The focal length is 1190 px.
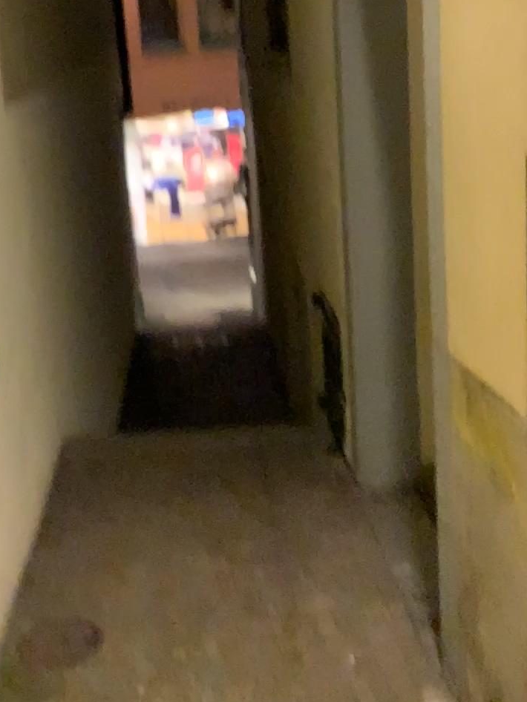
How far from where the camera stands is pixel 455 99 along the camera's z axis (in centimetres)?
285

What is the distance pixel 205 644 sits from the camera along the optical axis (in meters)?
3.99

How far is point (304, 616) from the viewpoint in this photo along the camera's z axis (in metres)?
4.13

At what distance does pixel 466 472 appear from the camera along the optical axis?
3.11 metres

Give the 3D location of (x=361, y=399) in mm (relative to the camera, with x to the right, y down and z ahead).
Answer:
(386, 190, 4744)

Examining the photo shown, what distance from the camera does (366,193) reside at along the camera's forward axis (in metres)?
4.57

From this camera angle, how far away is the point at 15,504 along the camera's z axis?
14.8 feet

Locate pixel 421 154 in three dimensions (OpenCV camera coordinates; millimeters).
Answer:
(496, -613, 3678)

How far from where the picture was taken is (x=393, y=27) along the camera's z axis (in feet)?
14.6

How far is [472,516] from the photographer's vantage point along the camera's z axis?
310cm

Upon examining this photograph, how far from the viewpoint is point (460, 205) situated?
286 centimetres
